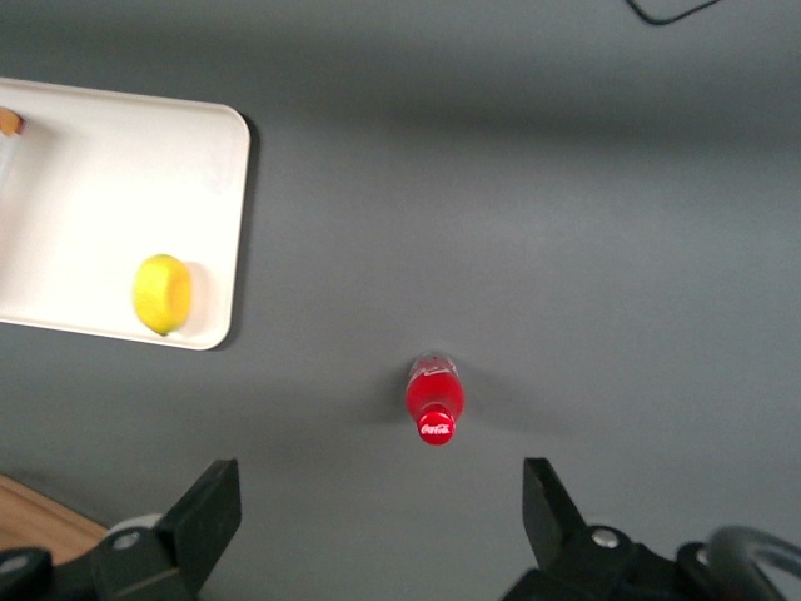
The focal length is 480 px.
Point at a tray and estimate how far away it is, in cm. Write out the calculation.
Pixel: (120, 178)
Endpoints: (98, 335), (128, 94)
Span in the image = √((128 - 98)² + (335 - 94)²) = 243 px
Real span ≈ 27.1 cm
Distance from the camera = focal length · real span / span in the image = 480 · 27.1 / 243 = 53.5 cm
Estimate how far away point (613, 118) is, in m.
0.508
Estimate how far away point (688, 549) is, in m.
0.093
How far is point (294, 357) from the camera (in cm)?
53.5
